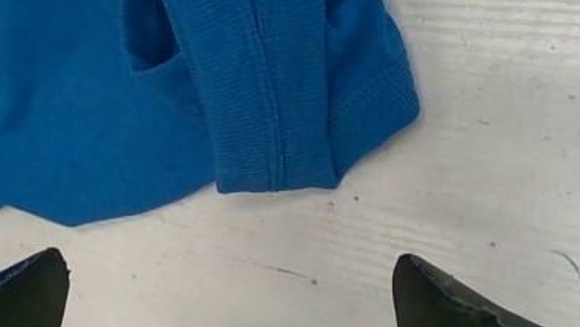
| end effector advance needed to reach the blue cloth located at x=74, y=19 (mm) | 149 |
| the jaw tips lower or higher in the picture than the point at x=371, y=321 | higher |
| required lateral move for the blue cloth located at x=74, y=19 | left |
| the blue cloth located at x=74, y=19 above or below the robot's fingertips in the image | above |
